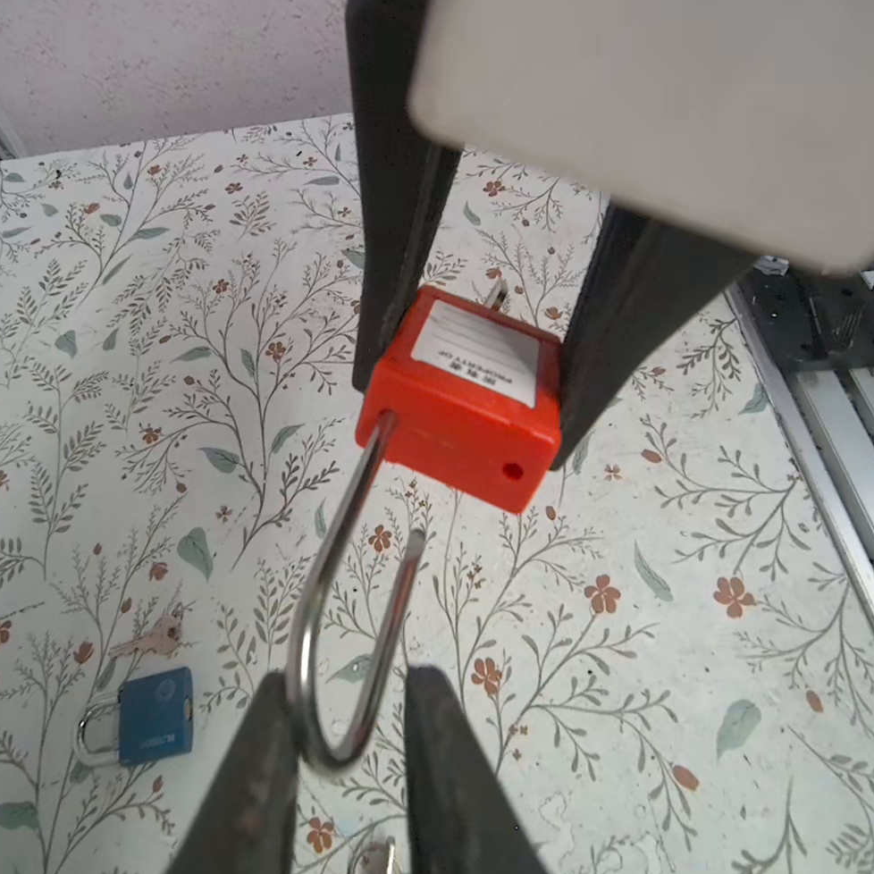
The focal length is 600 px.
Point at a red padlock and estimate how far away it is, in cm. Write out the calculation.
Location: (466, 375)
Opposite edges: (380, 359), (560, 435)
Size in pixels = √((560 − 380)² + (435 − 359)²) = 195 px
Real size ≈ 3.7 cm
Depth = focal length × real size / size in pixels = 600 × 3.7 / 195 = 11.4 cm
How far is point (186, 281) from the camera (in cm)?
52.1
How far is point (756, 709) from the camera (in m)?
0.278
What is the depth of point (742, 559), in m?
0.317
